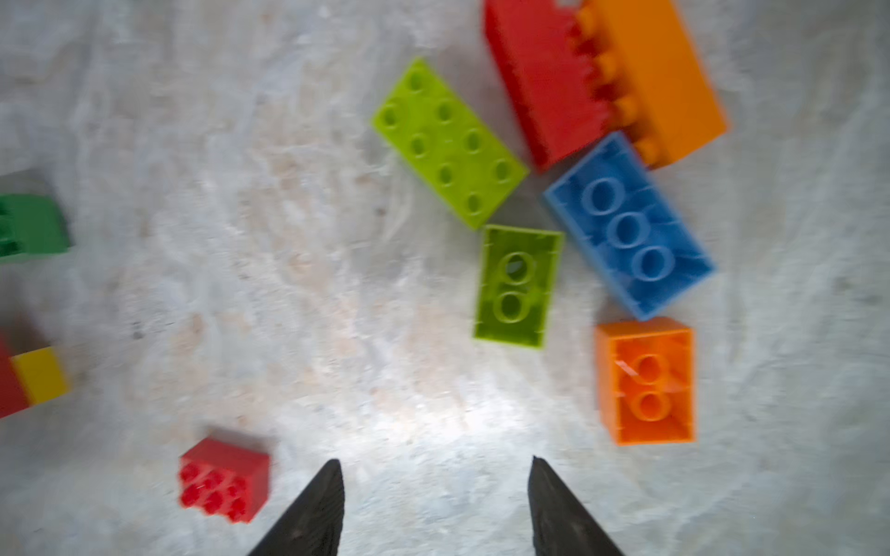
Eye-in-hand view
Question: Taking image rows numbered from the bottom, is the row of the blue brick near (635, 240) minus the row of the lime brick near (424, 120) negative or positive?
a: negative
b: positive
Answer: a: negative

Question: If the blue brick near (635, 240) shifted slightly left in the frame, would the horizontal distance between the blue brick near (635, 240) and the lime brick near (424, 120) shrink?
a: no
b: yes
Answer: b: yes

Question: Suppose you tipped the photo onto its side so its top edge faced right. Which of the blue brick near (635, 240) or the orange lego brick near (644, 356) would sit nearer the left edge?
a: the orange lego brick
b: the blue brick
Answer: a: the orange lego brick

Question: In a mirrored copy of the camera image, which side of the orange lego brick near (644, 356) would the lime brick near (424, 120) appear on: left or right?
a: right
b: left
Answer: a: right

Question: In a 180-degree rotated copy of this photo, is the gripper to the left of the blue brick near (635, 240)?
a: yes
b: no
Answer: b: no

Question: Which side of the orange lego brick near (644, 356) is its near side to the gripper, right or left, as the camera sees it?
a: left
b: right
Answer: a: left

